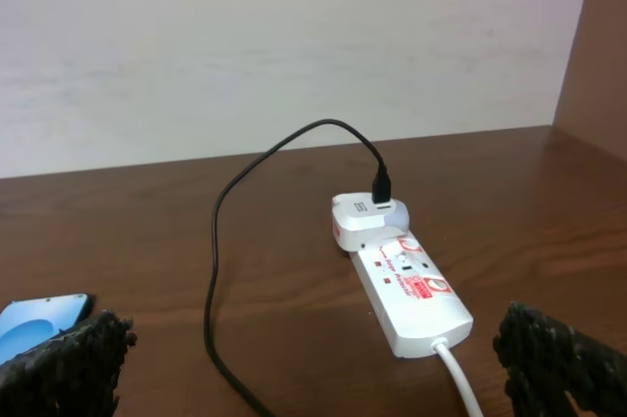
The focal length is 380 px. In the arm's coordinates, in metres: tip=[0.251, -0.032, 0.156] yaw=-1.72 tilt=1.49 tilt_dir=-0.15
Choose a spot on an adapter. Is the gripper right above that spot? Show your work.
Adapter: at (358, 218)
Going straight down, the gripper lands: below the image
Gap right in the image ≈ 0.045 m
Gap up in the image ≈ 0.228 m
Image right, in the arm's axes = (cos(yaw), sin(yaw)) = (cos(-1.72), sin(-1.72)) = (-0.149, -0.989)
Image up, in the arm's axes = (-sin(yaw), cos(yaw)) = (0.989, -0.149)
Move = gap right · image right + gap up · image up = 0.045 · (-0.149, -0.989) + 0.228 · (0.989, -0.149) = (0.219, -0.078) m
Target = tip + move = (0.251, -0.032) + (0.219, -0.078) = (0.470, -0.110) m
Length of the move = √(0.219² + (-0.078)²) = 0.232 m
Lined up (within 0.02 m)? 0.232 ≥ 0.02, so no
